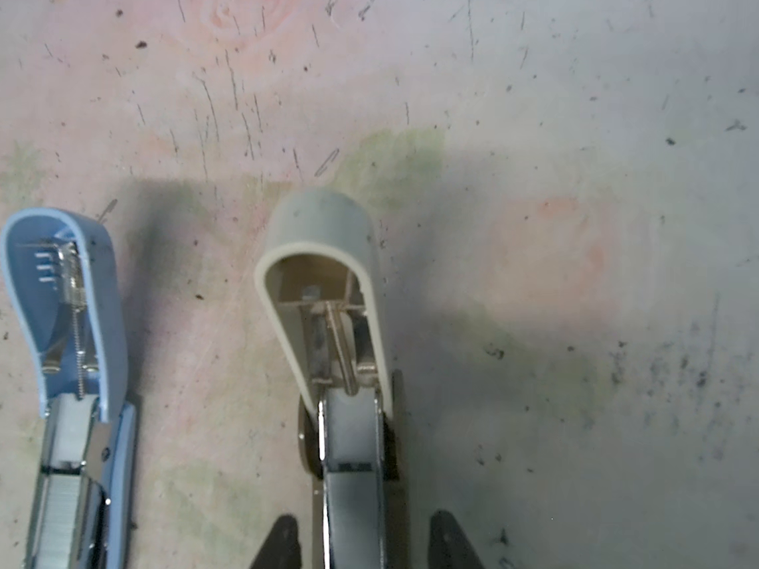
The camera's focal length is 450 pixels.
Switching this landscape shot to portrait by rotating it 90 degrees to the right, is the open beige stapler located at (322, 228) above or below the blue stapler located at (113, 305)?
below
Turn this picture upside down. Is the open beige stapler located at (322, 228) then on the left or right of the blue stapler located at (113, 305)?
left
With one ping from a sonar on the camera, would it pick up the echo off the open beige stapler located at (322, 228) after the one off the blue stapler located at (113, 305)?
no
